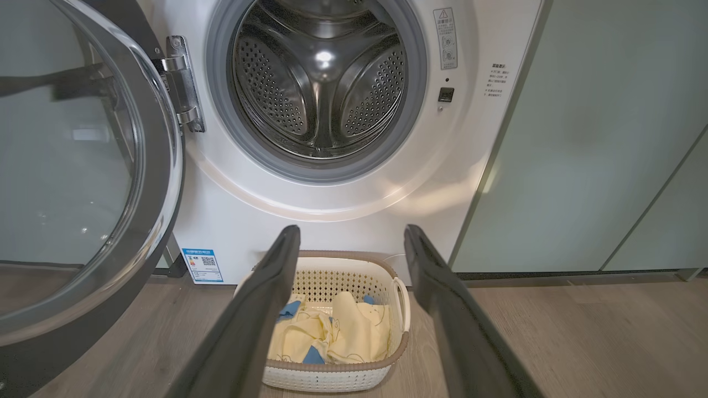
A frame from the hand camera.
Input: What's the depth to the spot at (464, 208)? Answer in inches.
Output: 21.1
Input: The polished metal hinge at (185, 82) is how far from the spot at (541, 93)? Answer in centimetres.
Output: 54.1
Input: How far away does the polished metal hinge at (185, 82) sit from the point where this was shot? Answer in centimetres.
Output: 39.4
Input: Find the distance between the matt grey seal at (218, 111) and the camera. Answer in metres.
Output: 0.424
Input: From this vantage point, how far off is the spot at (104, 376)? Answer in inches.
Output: 19.5
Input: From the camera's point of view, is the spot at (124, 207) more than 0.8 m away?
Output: no
